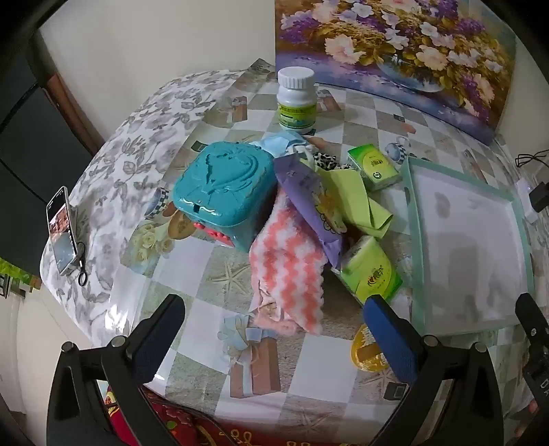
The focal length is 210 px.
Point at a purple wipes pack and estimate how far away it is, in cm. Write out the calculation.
Location: (300, 182)
Edge pixels: (284, 156), (341, 245)
Span in the image = √((341 - 284)² + (245 - 156)²) = 106 px
True span ≈ 8.3 cm
Depth = focal length · true span / span in the image = 210 · 8.3 / 106 = 16.4 cm
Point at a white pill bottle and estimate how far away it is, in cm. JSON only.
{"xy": [296, 96], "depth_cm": 24.1}
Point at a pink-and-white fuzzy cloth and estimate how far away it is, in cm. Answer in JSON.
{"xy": [284, 259], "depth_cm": 18.4}
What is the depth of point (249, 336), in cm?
19.4
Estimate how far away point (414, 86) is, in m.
0.301
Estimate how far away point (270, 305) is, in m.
0.186
